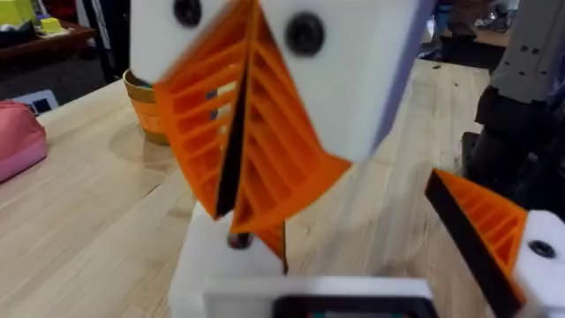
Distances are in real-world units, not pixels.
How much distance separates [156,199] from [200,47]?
336mm

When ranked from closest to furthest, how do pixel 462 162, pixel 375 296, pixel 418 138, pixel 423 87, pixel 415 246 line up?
pixel 375 296 → pixel 415 246 → pixel 462 162 → pixel 418 138 → pixel 423 87

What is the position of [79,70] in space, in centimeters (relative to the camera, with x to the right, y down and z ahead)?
(-189.9, -86.9, 303.6)

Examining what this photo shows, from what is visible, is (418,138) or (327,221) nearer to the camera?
(327,221)

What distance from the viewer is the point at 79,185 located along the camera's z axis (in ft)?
1.409

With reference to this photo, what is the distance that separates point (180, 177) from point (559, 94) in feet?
1.568

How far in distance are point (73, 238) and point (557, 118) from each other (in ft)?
1.879

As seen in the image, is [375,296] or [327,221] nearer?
[375,296]

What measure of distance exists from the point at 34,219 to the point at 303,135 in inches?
16.10

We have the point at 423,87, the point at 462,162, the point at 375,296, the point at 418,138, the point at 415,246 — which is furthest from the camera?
the point at 423,87

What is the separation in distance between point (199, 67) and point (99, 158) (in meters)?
0.432

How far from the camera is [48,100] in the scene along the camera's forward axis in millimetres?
1369

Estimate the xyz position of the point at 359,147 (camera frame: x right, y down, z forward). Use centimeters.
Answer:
(2.4, -0.5, 9.6)

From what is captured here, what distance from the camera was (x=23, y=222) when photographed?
0.377m

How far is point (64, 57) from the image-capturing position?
10.833 feet

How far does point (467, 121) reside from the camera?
0.607 m

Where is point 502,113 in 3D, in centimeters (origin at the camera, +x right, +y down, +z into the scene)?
(27.7, -6.0, 39.9)

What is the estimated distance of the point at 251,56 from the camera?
0.365 ft

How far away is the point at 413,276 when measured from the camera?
1.086ft

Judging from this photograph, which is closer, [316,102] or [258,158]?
[316,102]

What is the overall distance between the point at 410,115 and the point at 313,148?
1.874 feet

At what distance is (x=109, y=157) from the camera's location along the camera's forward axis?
0.483 m

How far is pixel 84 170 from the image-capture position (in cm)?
45.8
